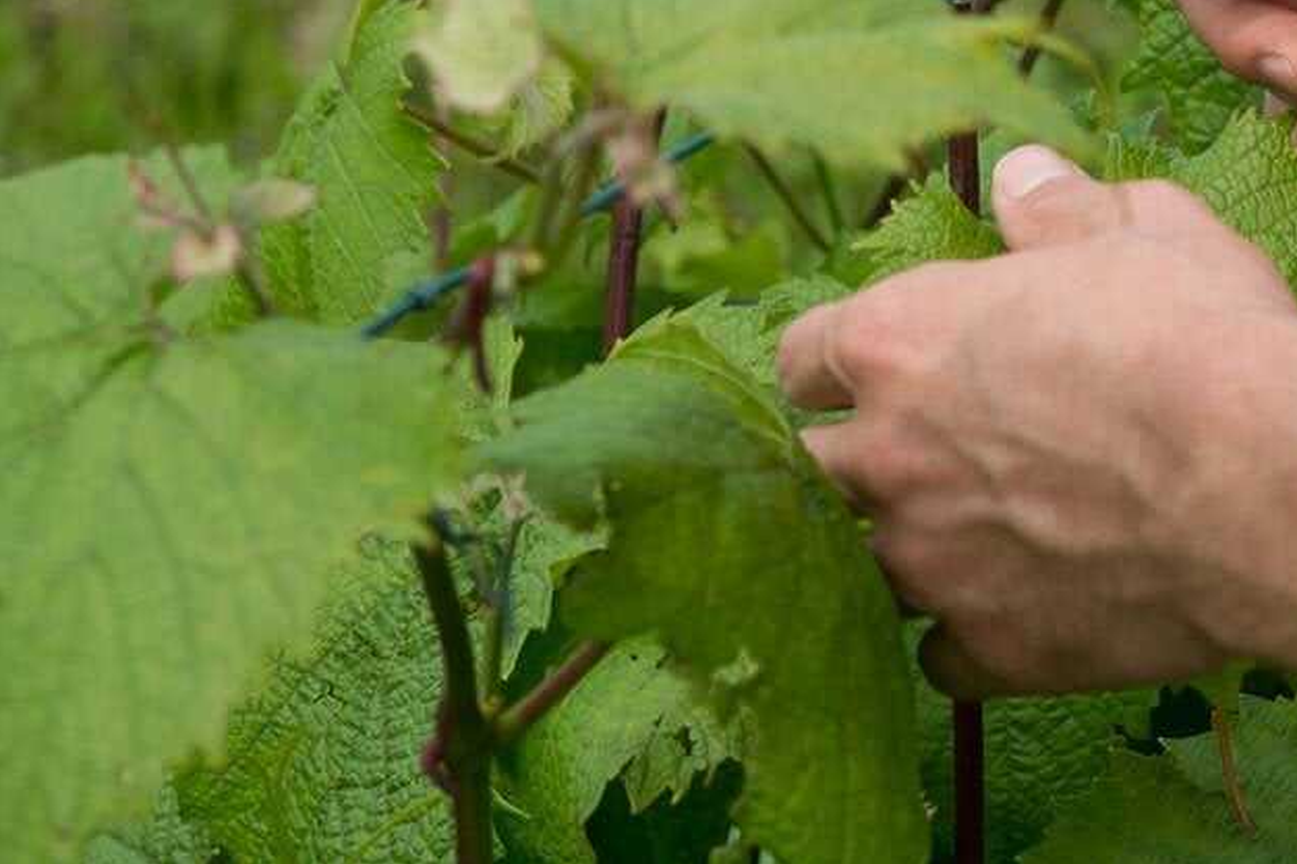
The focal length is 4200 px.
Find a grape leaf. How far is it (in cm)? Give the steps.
Location: (809, 52)
Edges: (535, 13), (1068, 119)
Apparent span = √((1068 − 535)² + (119 − 13)²) = 543 px
Physical span ≈ 10.8 cm
Distance = focal length × physical span / apparent span = 4200 × 10.8 / 543 = 83.5 cm
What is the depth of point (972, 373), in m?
0.89
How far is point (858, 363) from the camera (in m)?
0.91
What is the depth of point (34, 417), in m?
0.85
